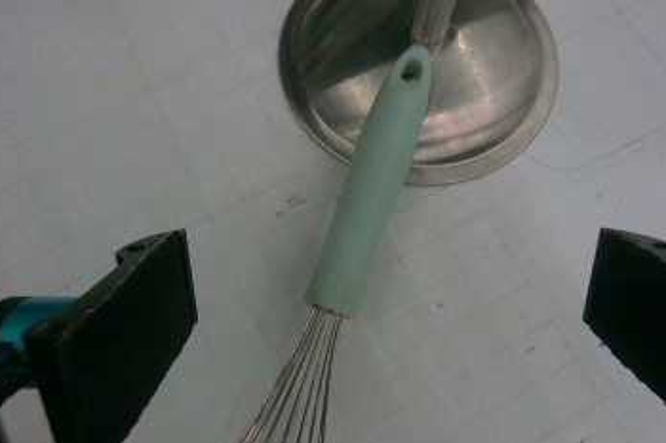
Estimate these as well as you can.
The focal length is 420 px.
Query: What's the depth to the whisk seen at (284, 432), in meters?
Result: 0.170 meters
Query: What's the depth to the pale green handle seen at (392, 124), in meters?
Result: 0.167 meters
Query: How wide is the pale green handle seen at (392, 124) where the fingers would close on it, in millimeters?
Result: 21 millimeters
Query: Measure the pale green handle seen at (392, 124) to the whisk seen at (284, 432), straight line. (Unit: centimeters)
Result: 13.4 centimeters
